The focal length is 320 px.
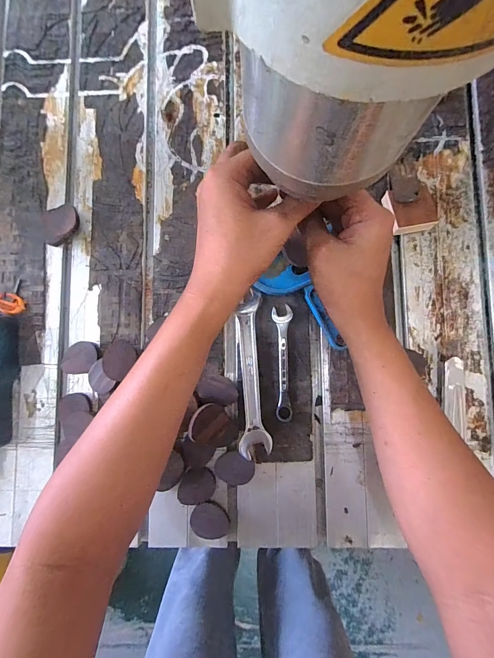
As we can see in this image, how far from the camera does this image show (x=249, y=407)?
363 mm

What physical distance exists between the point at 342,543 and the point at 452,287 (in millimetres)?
321

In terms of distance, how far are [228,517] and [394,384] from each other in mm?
241

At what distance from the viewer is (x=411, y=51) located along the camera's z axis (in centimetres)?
9.0

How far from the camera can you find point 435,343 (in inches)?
14.84

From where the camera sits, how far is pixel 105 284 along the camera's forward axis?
388 millimetres

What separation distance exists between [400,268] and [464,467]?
230mm

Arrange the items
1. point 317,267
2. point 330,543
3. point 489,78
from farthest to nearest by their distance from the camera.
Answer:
point 489,78 > point 330,543 > point 317,267

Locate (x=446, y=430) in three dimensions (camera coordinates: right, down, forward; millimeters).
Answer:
(163, 83, 263)

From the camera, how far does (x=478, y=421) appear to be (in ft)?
1.205

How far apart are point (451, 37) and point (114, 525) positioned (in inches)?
12.66

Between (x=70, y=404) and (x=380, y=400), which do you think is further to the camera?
(x=70, y=404)

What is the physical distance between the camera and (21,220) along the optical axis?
400mm

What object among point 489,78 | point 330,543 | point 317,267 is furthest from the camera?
point 489,78

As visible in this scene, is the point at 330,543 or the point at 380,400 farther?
the point at 330,543

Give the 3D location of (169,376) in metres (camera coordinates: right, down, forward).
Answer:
(-0.057, 0.035, 0.237)

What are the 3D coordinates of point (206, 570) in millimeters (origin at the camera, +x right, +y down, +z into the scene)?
(-87, 518, 692)

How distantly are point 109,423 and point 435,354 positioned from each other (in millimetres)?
351

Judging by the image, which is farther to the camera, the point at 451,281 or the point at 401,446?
the point at 451,281

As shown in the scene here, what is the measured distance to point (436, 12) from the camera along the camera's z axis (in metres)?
0.079

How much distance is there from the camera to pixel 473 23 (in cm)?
8.3

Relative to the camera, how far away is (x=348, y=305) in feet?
0.856

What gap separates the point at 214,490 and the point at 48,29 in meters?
0.620
